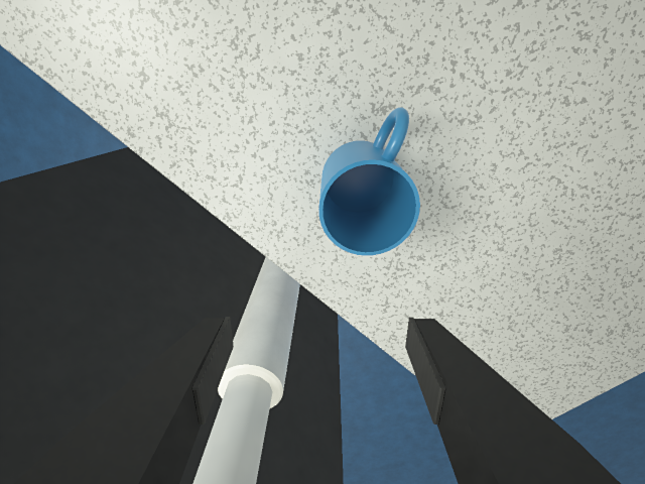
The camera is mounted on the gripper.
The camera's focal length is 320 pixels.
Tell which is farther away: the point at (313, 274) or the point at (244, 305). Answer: The point at (244, 305).
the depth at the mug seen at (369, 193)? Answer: 330 millimeters.
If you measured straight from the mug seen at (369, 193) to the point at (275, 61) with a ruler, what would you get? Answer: 149 millimeters.
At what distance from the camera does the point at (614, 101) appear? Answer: 292 millimeters.
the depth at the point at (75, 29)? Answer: 278 millimeters.
